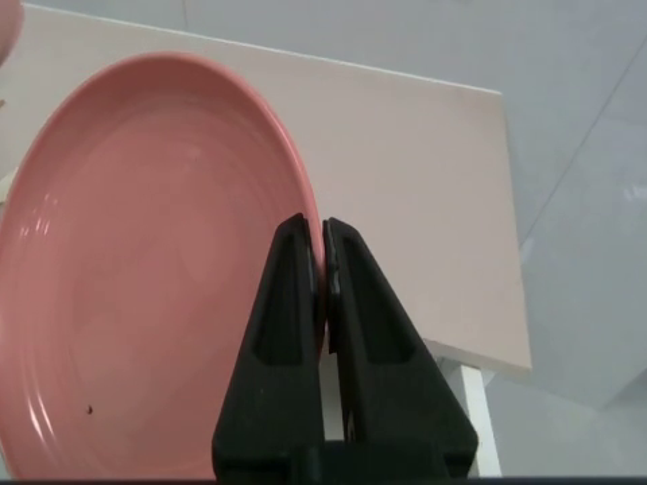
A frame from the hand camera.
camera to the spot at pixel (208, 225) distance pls Looking through the camera, the spot at pixel (208, 225) is about 158 millimeters away.
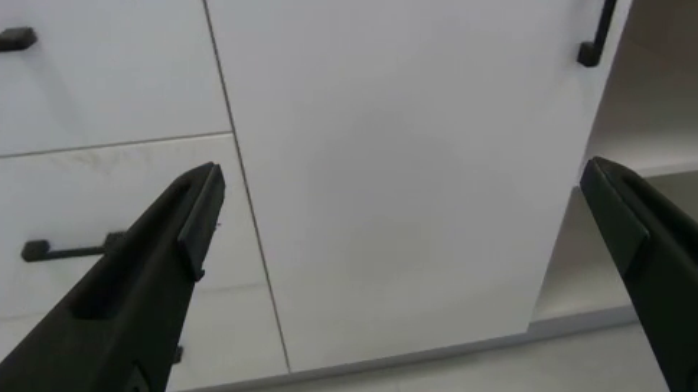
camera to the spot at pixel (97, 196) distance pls Looking through the camera, the spot at pixel (97, 196) is about 494 millimeters away.
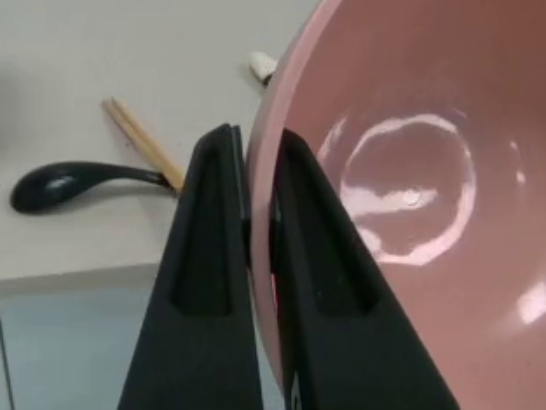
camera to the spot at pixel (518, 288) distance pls Looking through the camera, the spot at pixel (518, 288) is about 168 millimeters away.
